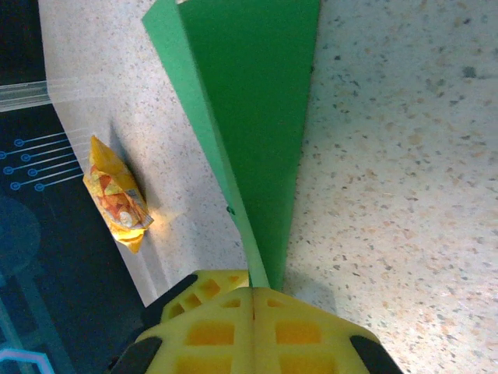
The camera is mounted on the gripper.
Input: Does the snack packet near (110, 182) measure less than 4cm from side to side? (Y/N)
Output: N
Input: How long is the snack packet near (110, 182) please? A rough figure will do. Tell me briefly.
Output: 14cm.
Input: Which is at less depth: the green paper near (237, 58) or the snack packet near (110, 182)? Tell me briefly.
Output: Should be the green paper.
